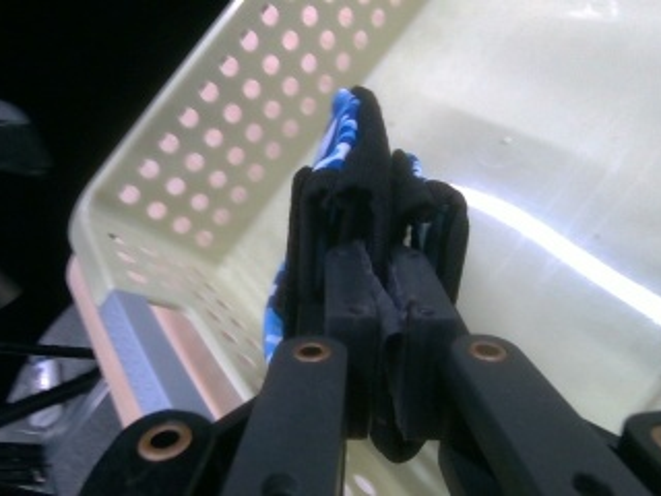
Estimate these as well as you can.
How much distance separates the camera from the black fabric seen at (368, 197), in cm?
The black fabric seen at (368, 197) sits about 10.2cm away.
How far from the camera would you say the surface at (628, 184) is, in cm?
Depth: 16.1cm.
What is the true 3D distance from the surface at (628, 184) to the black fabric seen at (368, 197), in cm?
About 11.6cm, straight-line.
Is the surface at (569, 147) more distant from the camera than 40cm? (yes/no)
No
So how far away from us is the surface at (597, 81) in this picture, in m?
Approximately 0.181m.
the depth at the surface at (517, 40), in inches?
8.2in, roughly.
